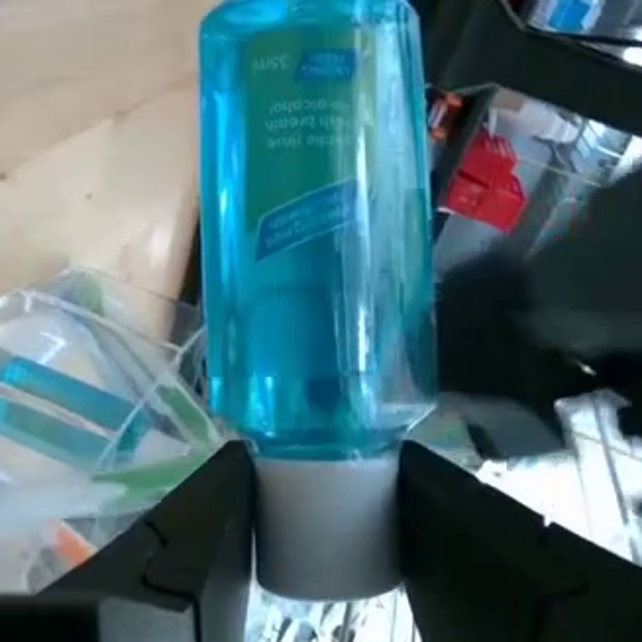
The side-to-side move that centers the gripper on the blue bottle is 0.2 centimetres left.
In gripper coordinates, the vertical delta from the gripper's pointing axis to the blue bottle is 3.4 centimetres up.
